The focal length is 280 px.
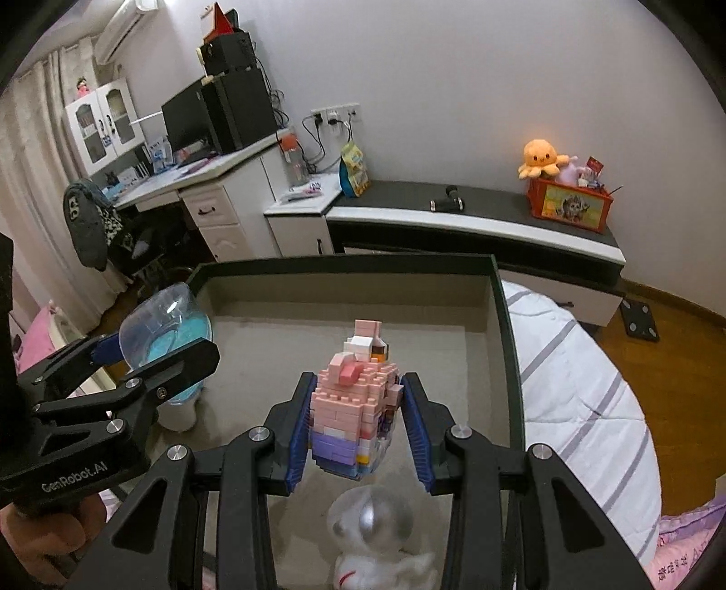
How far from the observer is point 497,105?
0.766 m

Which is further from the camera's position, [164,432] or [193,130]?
[193,130]

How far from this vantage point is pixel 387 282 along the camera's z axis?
230mm

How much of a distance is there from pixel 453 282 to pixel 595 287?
3.137 ft

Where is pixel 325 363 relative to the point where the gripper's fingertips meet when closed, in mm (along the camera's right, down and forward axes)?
(-27, 5, 91)

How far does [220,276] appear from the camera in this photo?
0.265 m

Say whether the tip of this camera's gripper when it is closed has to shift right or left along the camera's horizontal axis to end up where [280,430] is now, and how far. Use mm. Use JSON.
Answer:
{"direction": "left", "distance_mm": 25}

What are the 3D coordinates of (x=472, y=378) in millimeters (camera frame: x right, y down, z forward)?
(83, 49, 187)

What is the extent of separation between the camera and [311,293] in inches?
10.05

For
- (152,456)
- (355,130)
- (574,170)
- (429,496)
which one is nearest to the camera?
(429,496)

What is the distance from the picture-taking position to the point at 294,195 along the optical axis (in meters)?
1.155

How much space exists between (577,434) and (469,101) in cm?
116.0

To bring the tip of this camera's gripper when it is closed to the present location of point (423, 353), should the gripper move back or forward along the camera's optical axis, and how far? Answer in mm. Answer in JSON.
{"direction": "forward", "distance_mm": 82}

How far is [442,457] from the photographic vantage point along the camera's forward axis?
70 mm

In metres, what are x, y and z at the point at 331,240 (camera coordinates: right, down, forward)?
(-0.107, -0.293, 1.138)

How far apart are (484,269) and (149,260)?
6.235 feet

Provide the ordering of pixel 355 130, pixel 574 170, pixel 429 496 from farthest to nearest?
1. pixel 355 130
2. pixel 574 170
3. pixel 429 496

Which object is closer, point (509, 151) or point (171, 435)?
point (171, 435)

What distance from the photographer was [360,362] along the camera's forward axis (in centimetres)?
10.5

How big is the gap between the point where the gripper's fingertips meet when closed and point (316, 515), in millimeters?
96

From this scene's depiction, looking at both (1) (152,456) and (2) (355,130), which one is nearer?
(1) (152,456)

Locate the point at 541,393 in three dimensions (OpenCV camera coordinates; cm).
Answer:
(13.3, 6.0, 16.5)

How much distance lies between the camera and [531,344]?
19.4 cm

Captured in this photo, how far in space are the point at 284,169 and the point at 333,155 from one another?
0.243 meters

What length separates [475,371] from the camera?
0.626ft

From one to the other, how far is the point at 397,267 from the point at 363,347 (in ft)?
0.413

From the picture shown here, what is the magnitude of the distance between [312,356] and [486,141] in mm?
1141
